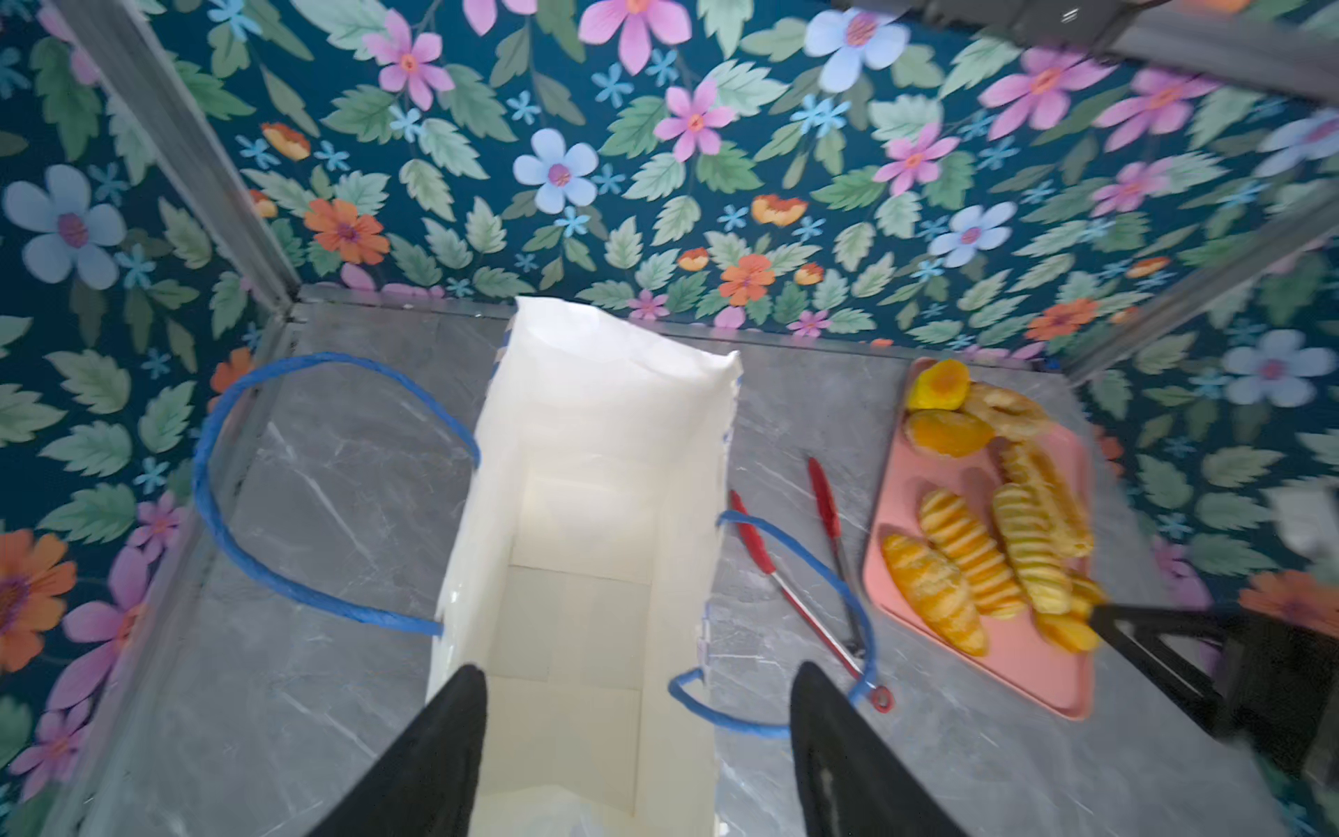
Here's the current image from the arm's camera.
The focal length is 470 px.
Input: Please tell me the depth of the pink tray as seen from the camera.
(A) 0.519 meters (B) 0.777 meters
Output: A
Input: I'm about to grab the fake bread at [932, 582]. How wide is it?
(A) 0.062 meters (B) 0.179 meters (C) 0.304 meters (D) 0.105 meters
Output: A
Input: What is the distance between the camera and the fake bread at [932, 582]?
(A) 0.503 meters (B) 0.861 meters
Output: A
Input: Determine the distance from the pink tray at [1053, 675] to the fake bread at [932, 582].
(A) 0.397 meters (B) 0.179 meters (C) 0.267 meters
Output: B
